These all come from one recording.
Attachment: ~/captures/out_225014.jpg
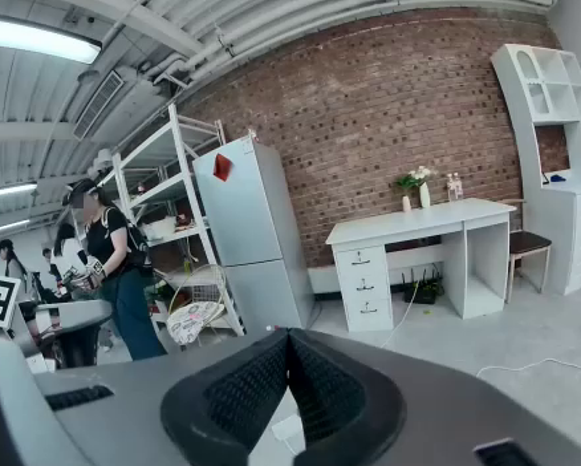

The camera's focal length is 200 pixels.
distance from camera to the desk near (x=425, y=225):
1.07 m
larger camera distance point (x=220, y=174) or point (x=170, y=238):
Point (x=170, y=238)
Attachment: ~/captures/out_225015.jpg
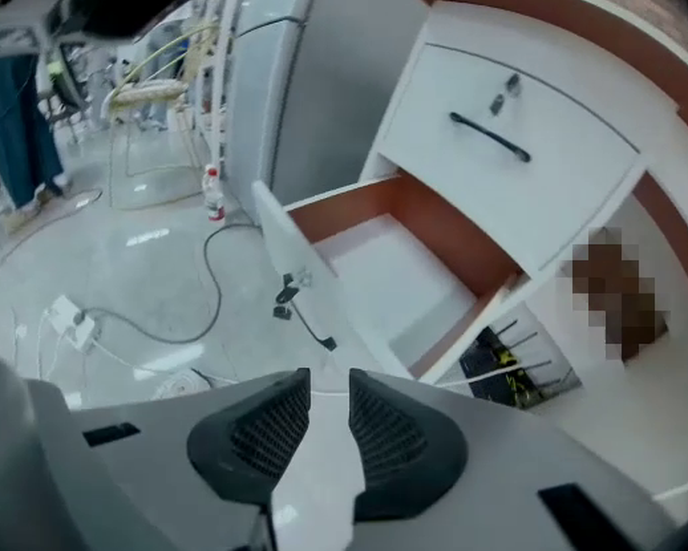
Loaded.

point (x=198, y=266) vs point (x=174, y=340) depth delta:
0.16 m
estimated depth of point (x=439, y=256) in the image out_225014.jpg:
1.45 m
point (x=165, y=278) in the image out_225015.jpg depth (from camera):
0.50 m
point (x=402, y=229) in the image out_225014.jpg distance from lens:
1.11 m
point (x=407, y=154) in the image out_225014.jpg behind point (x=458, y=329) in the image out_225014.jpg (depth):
0.43 m
